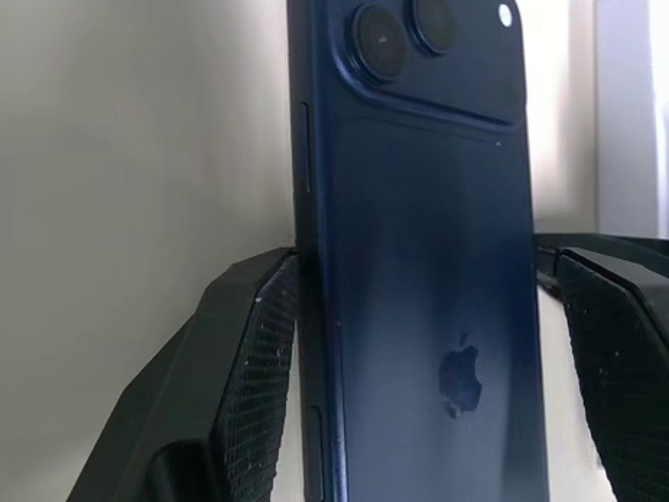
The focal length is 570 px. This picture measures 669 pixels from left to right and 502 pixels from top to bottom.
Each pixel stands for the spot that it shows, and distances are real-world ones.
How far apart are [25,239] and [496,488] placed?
0.375ft

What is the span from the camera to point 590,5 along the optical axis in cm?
19.2

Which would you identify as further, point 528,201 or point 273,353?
point 528,201

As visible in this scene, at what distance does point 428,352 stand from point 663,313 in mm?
58

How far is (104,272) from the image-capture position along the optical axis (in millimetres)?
84

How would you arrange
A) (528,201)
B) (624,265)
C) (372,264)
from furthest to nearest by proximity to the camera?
(528,201) > (372,264) > (624,265)

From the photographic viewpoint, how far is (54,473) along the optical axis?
0.08m

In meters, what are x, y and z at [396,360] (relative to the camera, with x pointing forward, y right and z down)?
(0.115, 0.013, 0.022)

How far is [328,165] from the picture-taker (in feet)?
0.35

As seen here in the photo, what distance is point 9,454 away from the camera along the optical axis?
0.08m

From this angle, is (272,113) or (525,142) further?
(525,142)

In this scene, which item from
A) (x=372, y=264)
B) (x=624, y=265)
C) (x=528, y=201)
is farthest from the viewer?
(x=528, y=201)

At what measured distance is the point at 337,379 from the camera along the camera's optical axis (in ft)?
0.34

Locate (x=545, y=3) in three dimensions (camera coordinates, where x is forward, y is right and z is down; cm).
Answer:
(17.0, 6.6, -7.8)

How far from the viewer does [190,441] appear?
0.06 meters

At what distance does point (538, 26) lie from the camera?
6.51 inches

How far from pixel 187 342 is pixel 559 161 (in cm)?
14.0

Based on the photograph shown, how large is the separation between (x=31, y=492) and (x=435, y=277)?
81 mm

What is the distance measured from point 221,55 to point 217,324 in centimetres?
4.7

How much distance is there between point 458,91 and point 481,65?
0.01 meters

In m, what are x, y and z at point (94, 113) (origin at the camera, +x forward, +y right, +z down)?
(0.085, -0.035, -0.020)

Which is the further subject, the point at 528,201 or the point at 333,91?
the point at 528,201

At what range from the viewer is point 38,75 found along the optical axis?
80 millimetres
